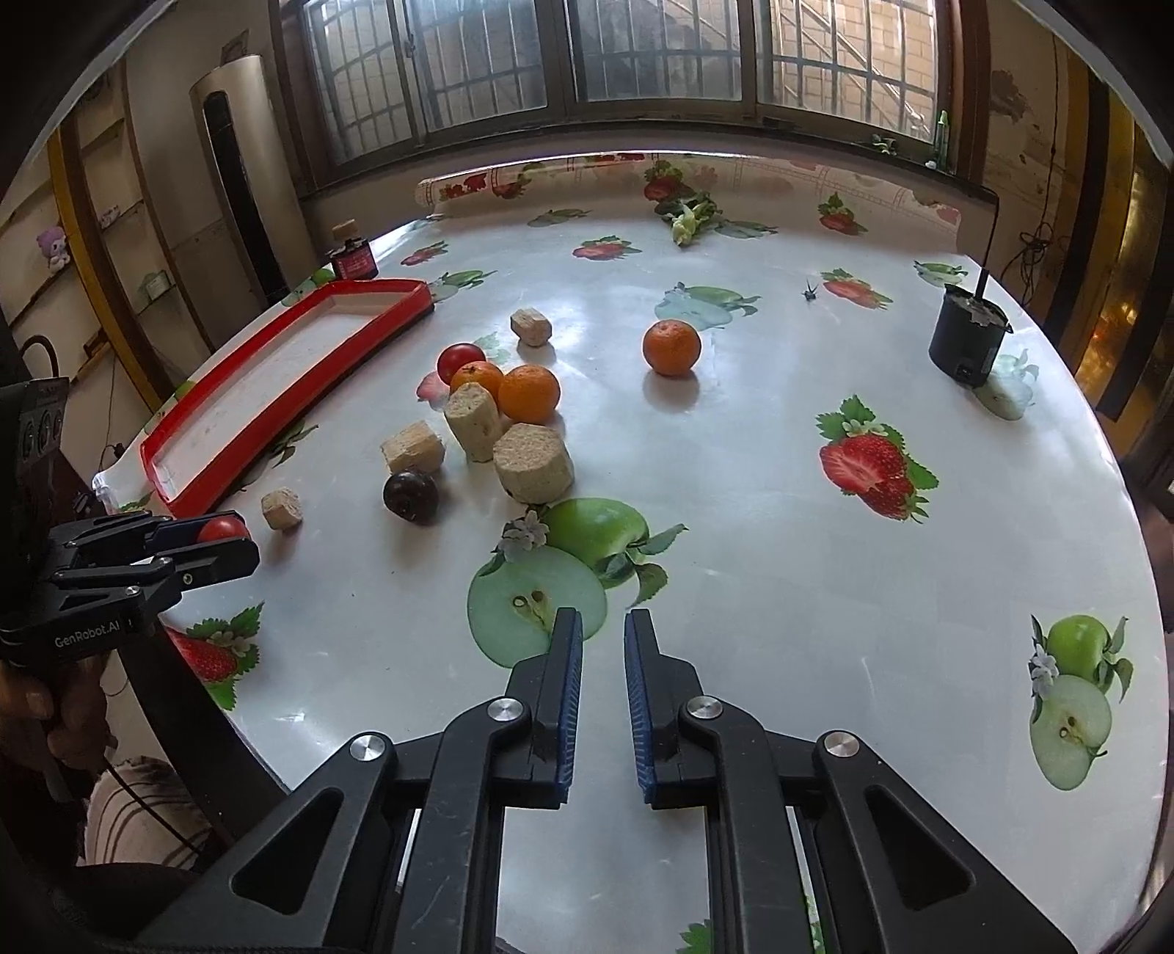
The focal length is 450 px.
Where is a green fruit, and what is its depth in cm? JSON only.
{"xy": [515, 601], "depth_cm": 18.5}
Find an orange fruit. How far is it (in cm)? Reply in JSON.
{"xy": [670, 343], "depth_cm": 25.4}
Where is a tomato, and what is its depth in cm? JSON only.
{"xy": [454, 356], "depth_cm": 27.0}
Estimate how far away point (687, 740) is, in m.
0.074
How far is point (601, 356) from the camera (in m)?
0.295
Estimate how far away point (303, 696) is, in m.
0.158
